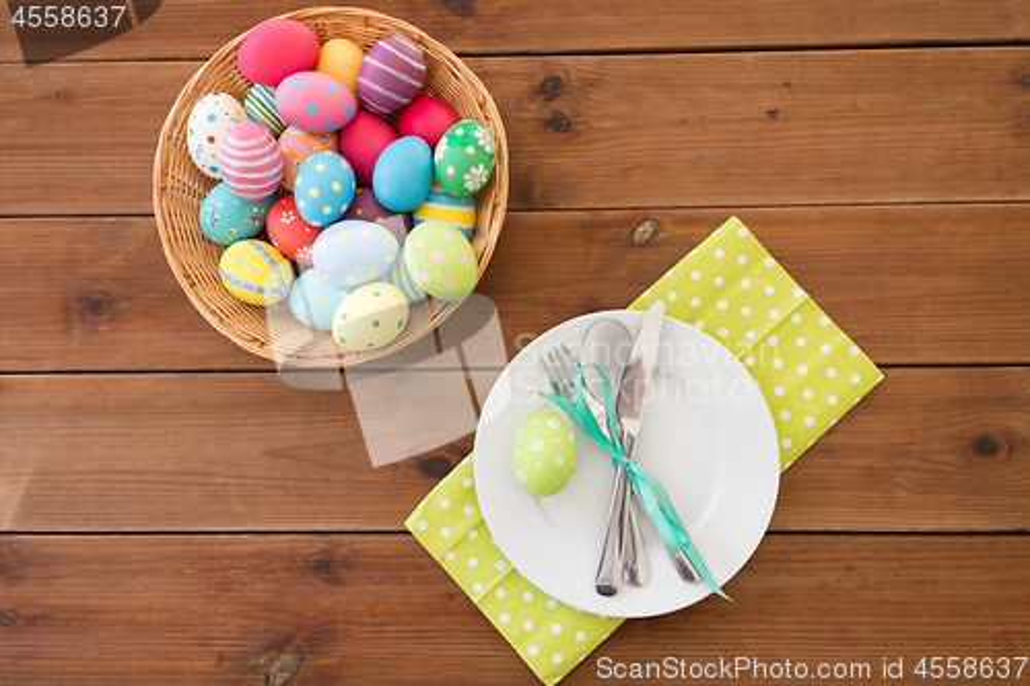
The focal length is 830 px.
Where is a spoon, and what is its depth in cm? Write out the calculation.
Position in the image: (612, 365)
Edge pixels: (600, 320), (627, 581)
Span in the image = sqrt((627 - 600)**2 + (581 - 320)**2) = 262 px
True span ~ 18.8 cm
Distance from the camera = focal length * true span / span in the image = 830 * 18.8 / 262 = 59.6 cm
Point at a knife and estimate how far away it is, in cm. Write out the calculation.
Position in the image: (629, 443)
Edge pixels: (604, 594), (656, 301)
Span in the image = sqrt((656 - 604)**2 + (594 - 301)**2) = 298 px
True span ~ 21.3 cm
Distance from the camera = focal length * true span / span in the image = 830 * 21.3 / 298 = 59.3 cm
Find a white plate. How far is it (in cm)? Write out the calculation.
Position in the image: (672, 448)
Edge pixels: (485, 518), (775, 429)
Span in the image = sqrt((775 - 485)**2 + (518 - 429)**2) = 303 px
True span ~ 21.9 cm
Distance from the camera = focal length * true span / span in the image = 830 * 21.9 / 303 = 60.0 cm
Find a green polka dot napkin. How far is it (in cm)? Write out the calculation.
Position in the image: (781, 373)
Edge pixels: (476, 604), (806, 295)
Span in the image = sqrt((806 - 476)**2 + (604 - 295)**2) = 452 px
True span ~ 34.5 cm
Distance from the camera = focal length * true span / span in the image = 830 * 34.5 / 452 = 63.4 cm
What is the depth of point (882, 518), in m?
0.64
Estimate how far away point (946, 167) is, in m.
0.66
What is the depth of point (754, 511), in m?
0.59
